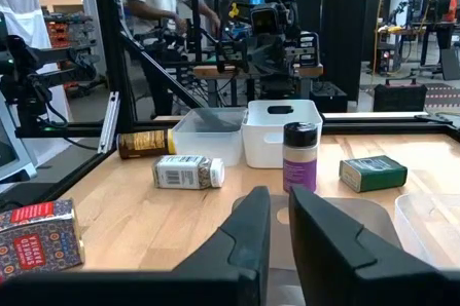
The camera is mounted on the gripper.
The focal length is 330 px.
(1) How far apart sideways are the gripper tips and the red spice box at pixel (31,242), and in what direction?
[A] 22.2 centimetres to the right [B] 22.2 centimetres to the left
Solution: [B]
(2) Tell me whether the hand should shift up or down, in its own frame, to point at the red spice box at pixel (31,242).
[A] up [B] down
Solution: [B]
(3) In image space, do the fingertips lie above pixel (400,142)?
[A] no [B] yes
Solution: [A]
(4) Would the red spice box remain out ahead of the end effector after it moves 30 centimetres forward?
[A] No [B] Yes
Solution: [A]
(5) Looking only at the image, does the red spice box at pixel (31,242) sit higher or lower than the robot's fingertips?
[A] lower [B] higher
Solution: [A]
